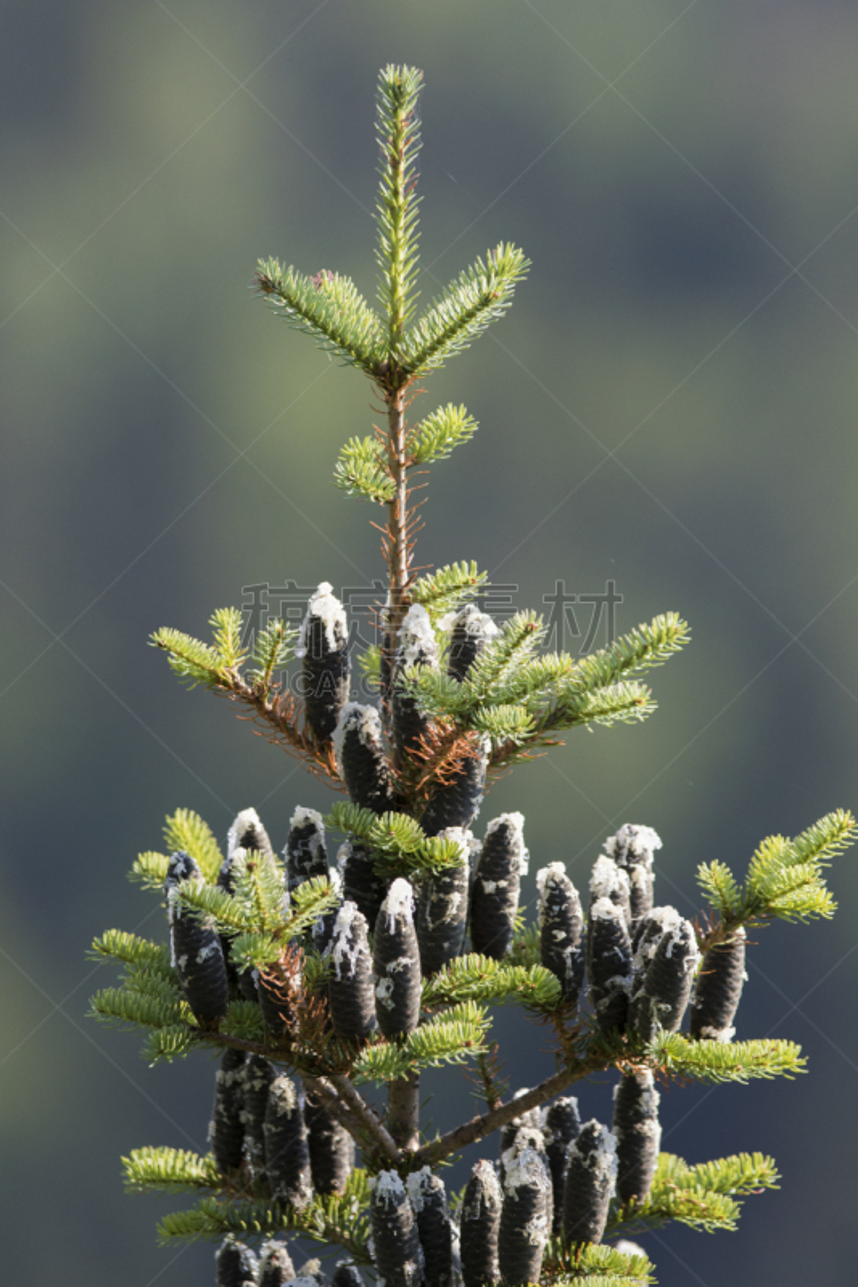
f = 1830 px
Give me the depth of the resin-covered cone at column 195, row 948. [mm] about 820 mm
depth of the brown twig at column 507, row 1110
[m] about 0.870 m
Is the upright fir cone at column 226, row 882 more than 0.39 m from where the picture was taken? yes
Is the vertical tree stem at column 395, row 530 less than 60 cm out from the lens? no
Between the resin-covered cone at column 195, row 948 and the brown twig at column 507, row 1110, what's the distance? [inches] about 6.8 in
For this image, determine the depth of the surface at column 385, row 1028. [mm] about 817 mm
